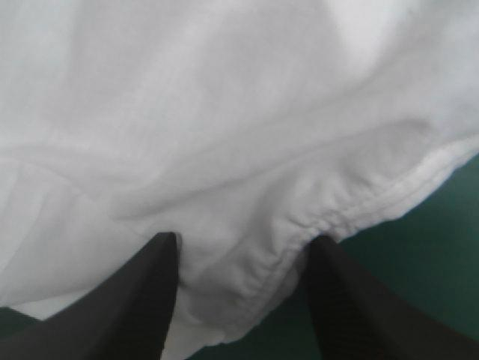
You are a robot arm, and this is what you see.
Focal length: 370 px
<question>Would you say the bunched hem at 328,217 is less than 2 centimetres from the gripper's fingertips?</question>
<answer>no</answer>
